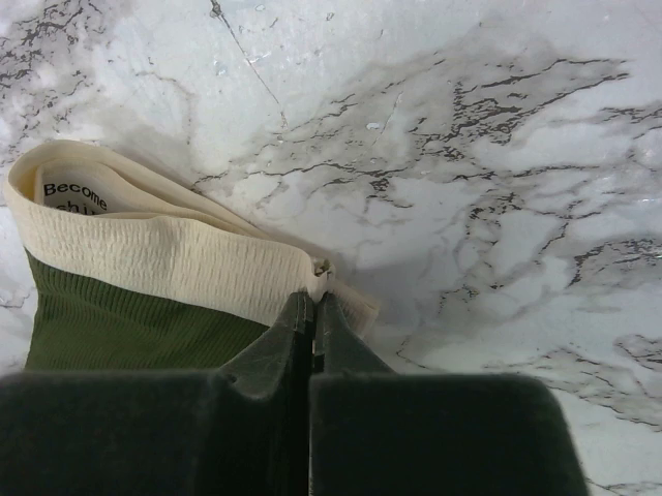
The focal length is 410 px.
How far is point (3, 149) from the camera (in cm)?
17.5
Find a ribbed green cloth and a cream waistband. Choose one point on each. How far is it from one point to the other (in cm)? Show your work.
Ribbed green cloth: pixel (93, 324), depth ≈ 18.2 cm
Cream waistband: pixel (182, 248), depth ≈ 15.3 cm
Offset in the image plane ≈ 6.2 cm
Depth offset = 18.2 - 15.3 = 2.9 cm
Total distance = √(offset in the image plane² + depth offset²) = √(6.2² + 2.9²) = 6.8 cm
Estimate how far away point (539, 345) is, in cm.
13.4
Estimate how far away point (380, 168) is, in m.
0.125
